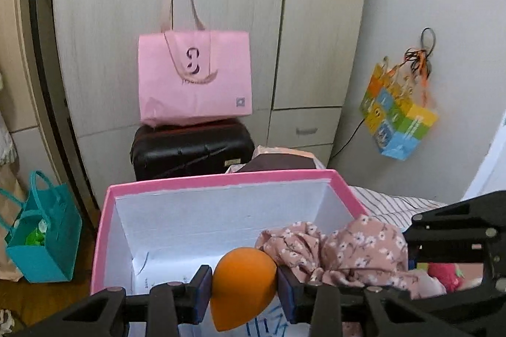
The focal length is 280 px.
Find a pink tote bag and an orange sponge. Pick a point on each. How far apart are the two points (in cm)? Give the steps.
Pink tote bag: pixel (194, 77), depth ≈ 68.8 cm
Orange sponge: pixel (243, 279), depth ≈ 14.2 cm
Offset in the image plane ≈ 41.6 cm
Depth offset = 68.8 − 14.2 = 54.6 cm
Straight-line distance = √(offset in the image plane² + depth offset²) = √(41.6² + 54.6²) = 68.6 cm
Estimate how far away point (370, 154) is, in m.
1.016
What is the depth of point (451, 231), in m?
0.122
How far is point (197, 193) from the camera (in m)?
0.230
